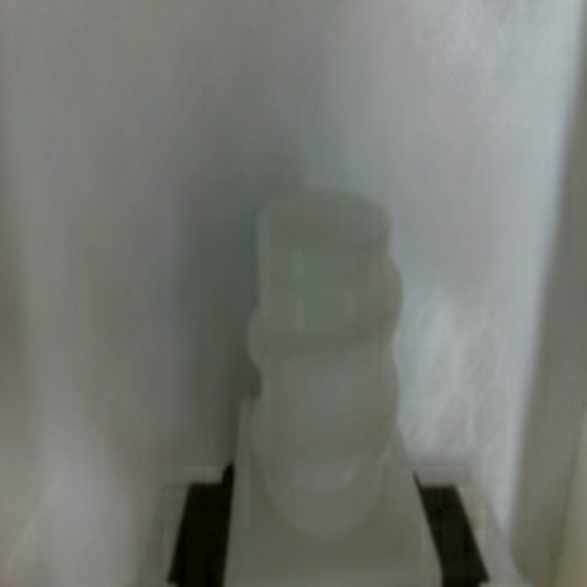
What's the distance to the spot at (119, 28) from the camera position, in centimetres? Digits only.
7.4
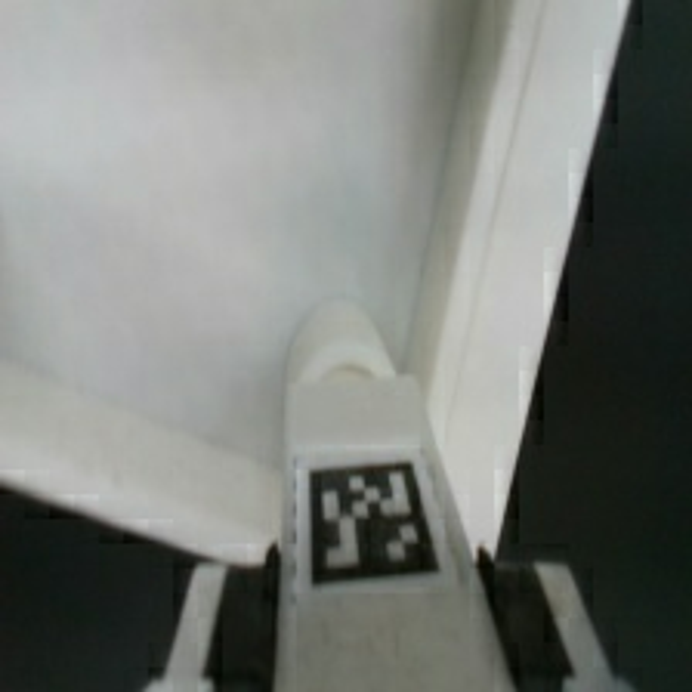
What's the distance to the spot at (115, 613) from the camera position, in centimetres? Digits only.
15.8
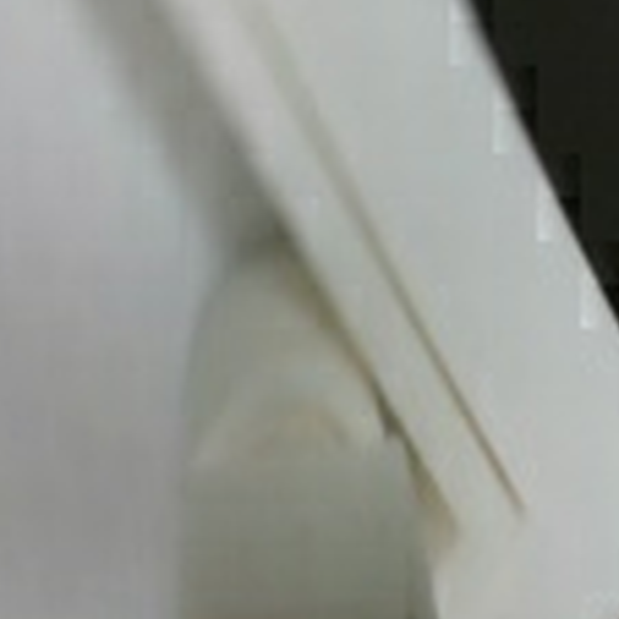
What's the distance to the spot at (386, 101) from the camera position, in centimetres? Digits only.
12.1
